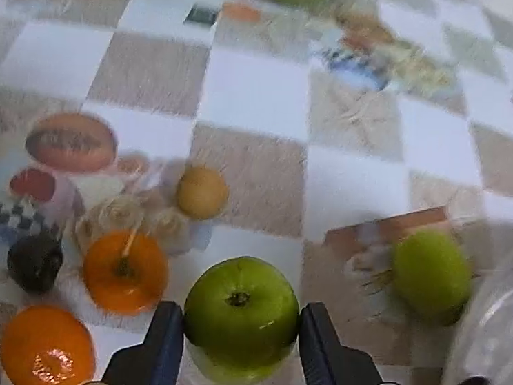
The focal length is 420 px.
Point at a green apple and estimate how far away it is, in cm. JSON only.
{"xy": [241, 321], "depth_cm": 11.2}
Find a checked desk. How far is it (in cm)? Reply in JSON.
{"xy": [153, 68], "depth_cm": 25.4}
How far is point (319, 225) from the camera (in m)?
0.226
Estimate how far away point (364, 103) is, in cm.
27.1
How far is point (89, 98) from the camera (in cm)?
23.6
